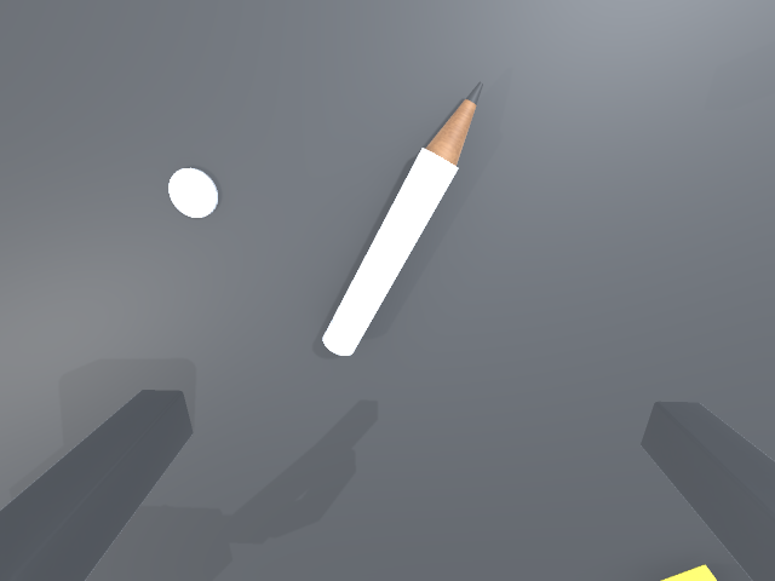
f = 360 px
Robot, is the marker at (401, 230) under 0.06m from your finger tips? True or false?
False
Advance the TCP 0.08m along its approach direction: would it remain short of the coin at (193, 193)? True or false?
True
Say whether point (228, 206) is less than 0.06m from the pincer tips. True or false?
False
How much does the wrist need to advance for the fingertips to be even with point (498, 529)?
About 0.113m
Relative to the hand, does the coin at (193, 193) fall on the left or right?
Left
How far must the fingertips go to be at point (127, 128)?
About 0.190m
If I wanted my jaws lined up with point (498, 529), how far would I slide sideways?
Right 0.069m
